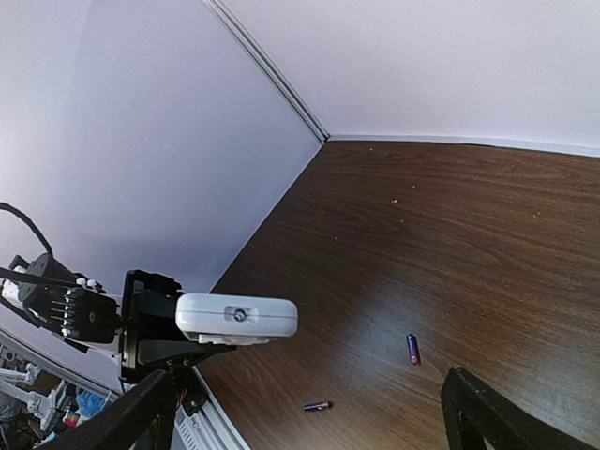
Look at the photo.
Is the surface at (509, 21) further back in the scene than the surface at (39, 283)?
Yes.

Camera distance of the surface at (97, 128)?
616mm.

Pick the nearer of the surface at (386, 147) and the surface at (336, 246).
The surface at (336, 246).

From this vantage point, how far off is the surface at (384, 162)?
706mm.

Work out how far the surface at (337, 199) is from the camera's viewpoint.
727mm.

